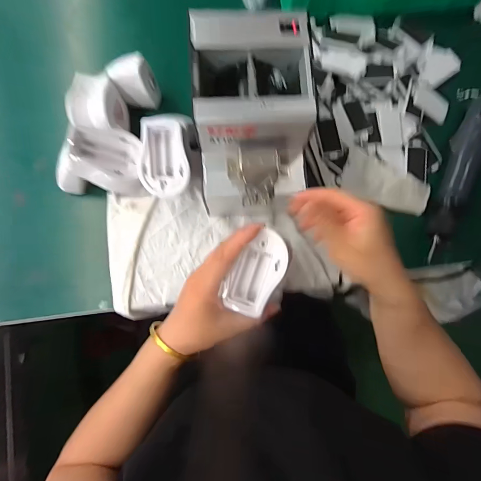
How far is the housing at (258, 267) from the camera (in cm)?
30.9
